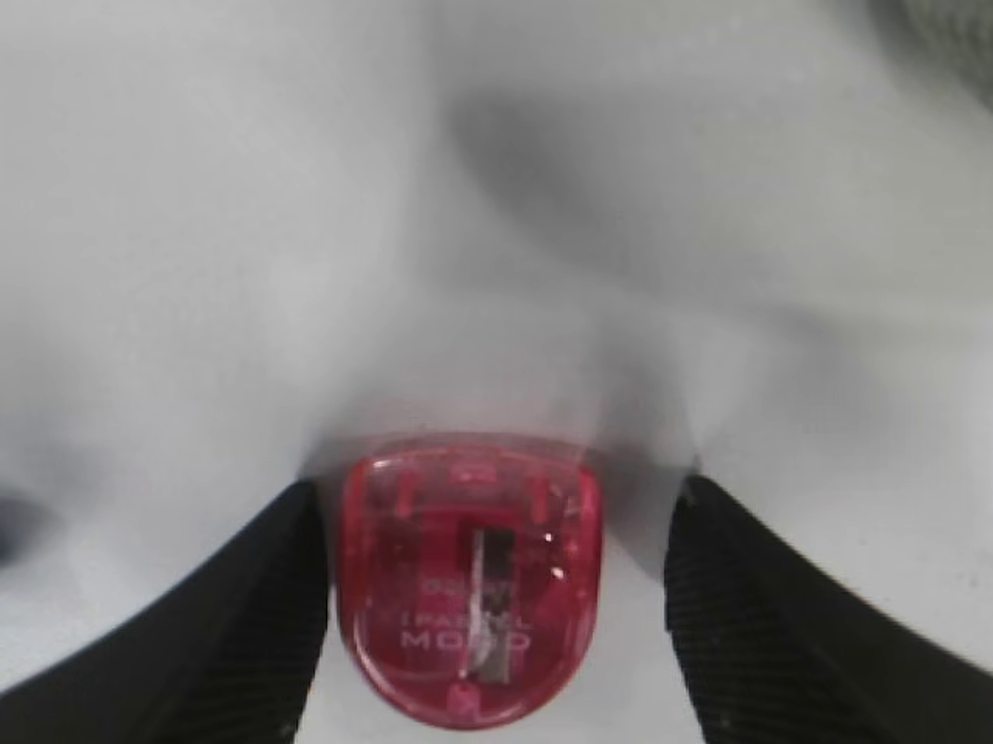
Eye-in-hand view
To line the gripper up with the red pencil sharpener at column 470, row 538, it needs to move 3 mm to the left.
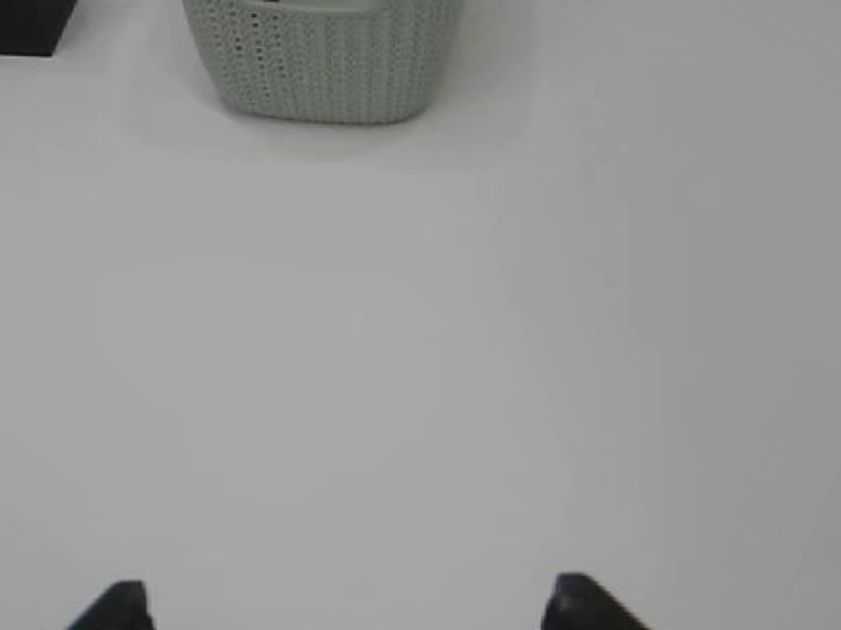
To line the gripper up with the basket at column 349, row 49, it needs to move 12 mm to the right.
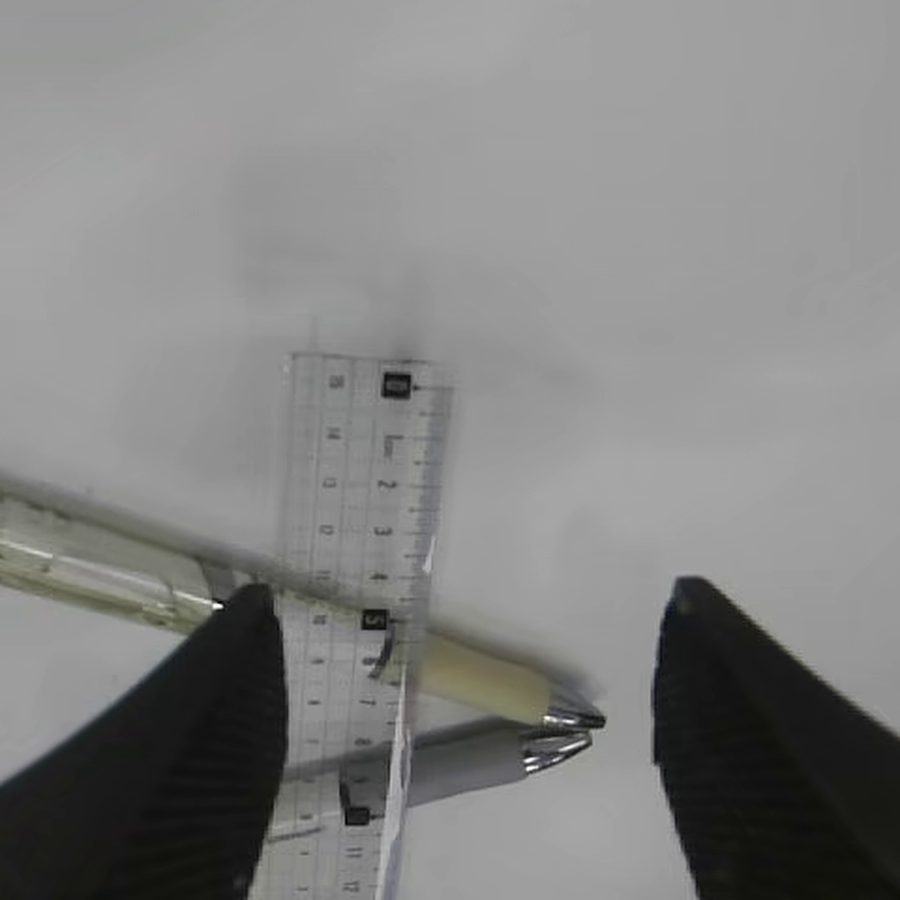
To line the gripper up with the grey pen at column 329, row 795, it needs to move 29 mm to the left.
